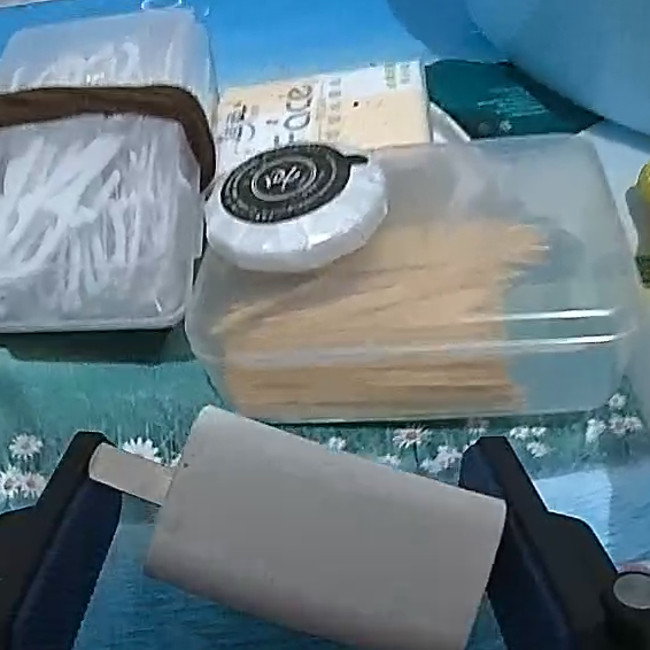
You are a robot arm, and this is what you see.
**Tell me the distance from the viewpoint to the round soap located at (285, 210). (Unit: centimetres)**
14.3 centimetres.

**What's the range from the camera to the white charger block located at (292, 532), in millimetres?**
Roughly 87 millimetres.

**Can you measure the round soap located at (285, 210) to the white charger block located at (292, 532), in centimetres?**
My estimate is 7.2 centimetres.

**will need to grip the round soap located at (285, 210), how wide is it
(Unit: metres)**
Looks like 0.038 metres.

